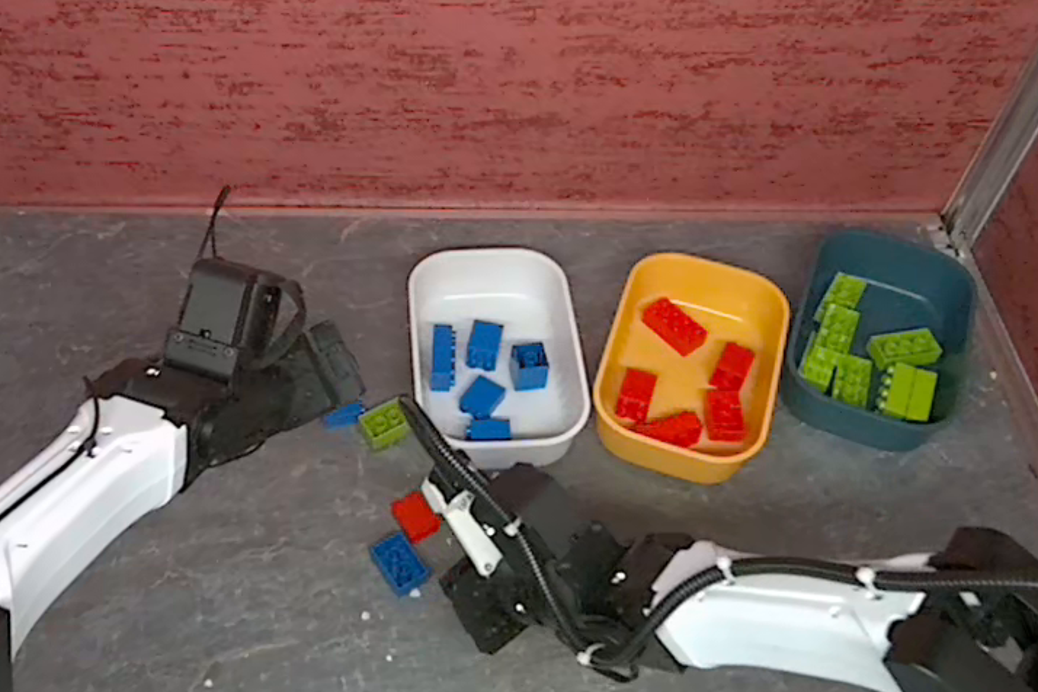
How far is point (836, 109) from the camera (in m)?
1.160
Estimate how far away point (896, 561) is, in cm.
53.9
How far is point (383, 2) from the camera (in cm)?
104.4
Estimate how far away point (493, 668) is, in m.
0.898
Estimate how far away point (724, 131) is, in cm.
118.1
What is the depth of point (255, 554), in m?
0.968
